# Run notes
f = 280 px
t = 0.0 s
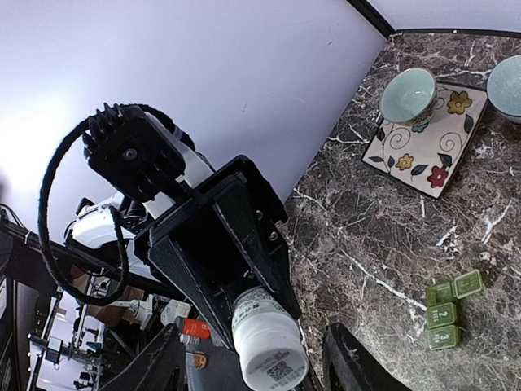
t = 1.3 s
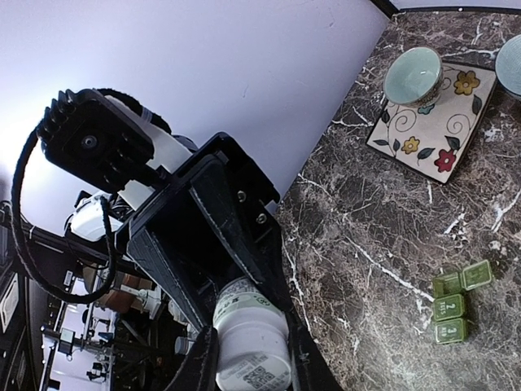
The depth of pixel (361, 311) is 0.397 m.
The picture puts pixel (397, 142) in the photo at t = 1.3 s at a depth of 0.441 m.
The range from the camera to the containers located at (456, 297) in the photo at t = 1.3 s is 0.255 m.
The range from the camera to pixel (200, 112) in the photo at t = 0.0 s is 0.640 m.
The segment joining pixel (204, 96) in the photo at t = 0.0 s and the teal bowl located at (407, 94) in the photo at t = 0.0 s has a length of 0.444 m.
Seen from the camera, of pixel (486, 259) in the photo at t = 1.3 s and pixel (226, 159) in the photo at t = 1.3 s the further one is pixel (486, 259) in the photo at t = 1.3 s.
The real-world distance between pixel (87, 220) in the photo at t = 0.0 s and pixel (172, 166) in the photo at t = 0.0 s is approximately 0.326 m.
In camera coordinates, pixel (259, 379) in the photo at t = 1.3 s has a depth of 0.076 m.
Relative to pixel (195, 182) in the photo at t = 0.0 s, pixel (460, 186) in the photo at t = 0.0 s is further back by 0.155 m.
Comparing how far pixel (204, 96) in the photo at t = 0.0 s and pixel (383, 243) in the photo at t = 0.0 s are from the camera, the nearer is pixel (383, 243) in the photo at t = 0.0 s.
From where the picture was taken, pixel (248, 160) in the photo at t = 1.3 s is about 0.170 m away.
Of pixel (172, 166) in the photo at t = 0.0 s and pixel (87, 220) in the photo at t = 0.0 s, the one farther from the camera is pixel (87, 220) in the photo at t = 0.0 s.
